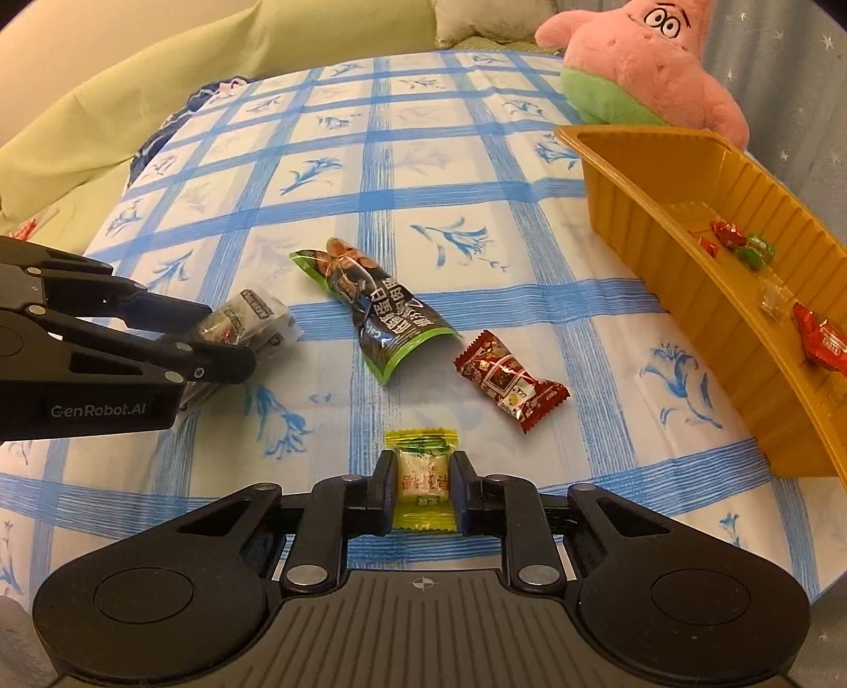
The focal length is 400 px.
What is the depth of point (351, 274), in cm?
20.8
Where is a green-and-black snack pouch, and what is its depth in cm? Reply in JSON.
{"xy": [370, 306], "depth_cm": 20.1}
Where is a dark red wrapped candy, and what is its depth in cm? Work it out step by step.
Position in the image: (510, 378)
Edges: (471, 342), (548, 413)
Apparent span = √((548 − 471)² + (413 − 342)²) = 105 px
Actual span ≈ 5.0 cm
Depth = focal length × actual span ÷ apparent span = 400 × 5.0 ÷ 105 = 19.0 cm
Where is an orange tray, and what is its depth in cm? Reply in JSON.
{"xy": [688, 296], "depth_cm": 17.9}
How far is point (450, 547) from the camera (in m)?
0.153
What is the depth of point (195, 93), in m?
0.972
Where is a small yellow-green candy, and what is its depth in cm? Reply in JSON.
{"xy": [422, 468], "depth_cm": 13.8}
